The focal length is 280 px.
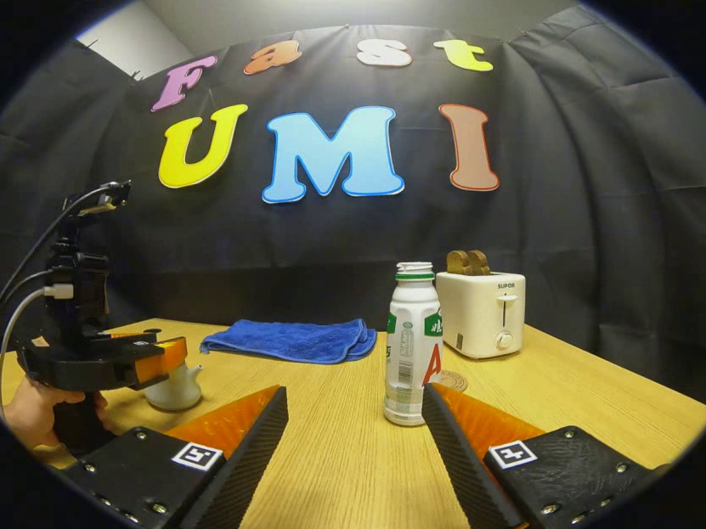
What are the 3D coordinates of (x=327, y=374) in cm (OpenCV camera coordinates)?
(-4.2, 20.3, 40.5)

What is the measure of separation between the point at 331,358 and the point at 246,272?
1.160 ft

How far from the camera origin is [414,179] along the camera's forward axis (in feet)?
2.046

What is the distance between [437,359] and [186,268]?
0.718 meters

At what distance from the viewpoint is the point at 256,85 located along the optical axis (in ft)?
2.165

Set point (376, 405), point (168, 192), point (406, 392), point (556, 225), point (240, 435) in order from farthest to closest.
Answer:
point (168, 192) > point (556, 225) > point (376, 405) > point (406, 392) > point (240, 435)

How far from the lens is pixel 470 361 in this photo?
0.419m

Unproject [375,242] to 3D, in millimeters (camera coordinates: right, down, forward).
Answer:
(52, -59, 634)

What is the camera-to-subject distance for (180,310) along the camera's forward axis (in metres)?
0.696

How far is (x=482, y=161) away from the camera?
0.618 metres

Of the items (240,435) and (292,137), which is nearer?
(240,435)

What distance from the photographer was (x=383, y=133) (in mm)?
623

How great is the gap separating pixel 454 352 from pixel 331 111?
738 mm

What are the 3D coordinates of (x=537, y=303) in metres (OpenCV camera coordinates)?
(0.502, 0.117, 0.607)

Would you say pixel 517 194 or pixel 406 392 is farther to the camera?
pixel 517 194

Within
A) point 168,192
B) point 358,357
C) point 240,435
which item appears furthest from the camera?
point 168,192

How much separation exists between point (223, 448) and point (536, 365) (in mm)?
472

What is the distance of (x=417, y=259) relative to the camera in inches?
24.94

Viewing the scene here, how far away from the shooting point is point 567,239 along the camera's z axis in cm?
55.1

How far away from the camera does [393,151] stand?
0.627 m

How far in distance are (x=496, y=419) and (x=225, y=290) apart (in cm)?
71.2

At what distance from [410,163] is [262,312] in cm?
57.4

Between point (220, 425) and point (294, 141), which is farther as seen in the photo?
point (294, 141)
